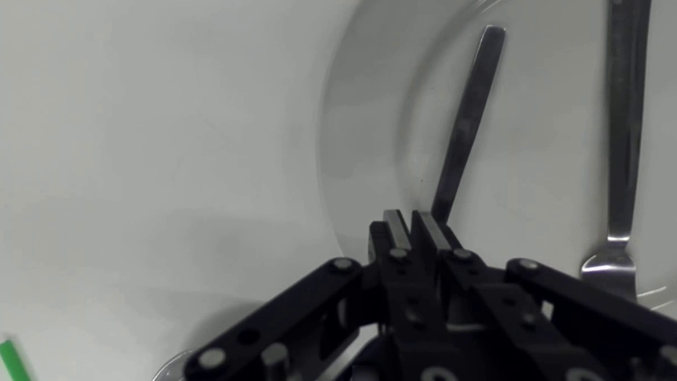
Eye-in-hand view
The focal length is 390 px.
Between the knife at pixel (467,123) and the spot at pixel (53,37), the lens is nearest to the knife at pixel (467,123).
Relative to the camera, the plate at pixel (357,128) sits at a depth of 20 cm.
Out of the fork at pixel (624,128) and the spot at pixel (630,370), the one further from the camera is the fork at pixel (624,128).
The spot at pixel (385,179) appears at a camera distance of 21 cm.
In this photo, of the spot at pixel (145,368) and the spot at pixel (291,288), the more distant one is the spot at pixel (145,368).
Relative to the camera, the spot at pixel (156,373) sits at a depth of 27 cm.
